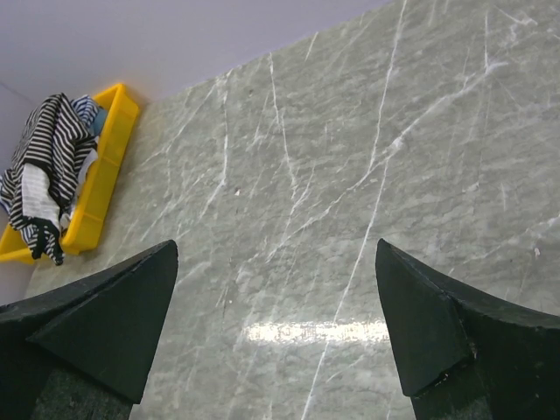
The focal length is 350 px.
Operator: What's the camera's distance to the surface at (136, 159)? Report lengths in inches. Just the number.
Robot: 27.1
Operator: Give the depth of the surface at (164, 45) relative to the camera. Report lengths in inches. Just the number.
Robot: 25.2
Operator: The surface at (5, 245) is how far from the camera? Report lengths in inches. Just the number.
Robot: 26.9
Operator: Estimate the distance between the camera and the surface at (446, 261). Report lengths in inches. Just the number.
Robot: 13.1
